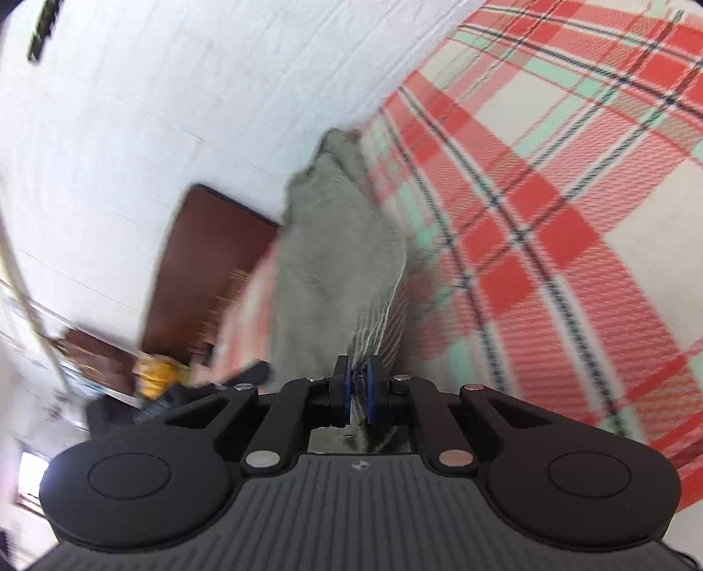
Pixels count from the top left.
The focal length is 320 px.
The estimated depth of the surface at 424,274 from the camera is 26.2 centimetres.
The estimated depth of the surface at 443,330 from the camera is 21.8 centimetres.
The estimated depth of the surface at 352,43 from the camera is 46.4 centimetres.
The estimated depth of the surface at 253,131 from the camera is 57.6 centimetres.
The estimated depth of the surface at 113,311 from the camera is 94.3 centimetres.
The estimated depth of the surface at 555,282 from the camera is 16.0 centimetres.
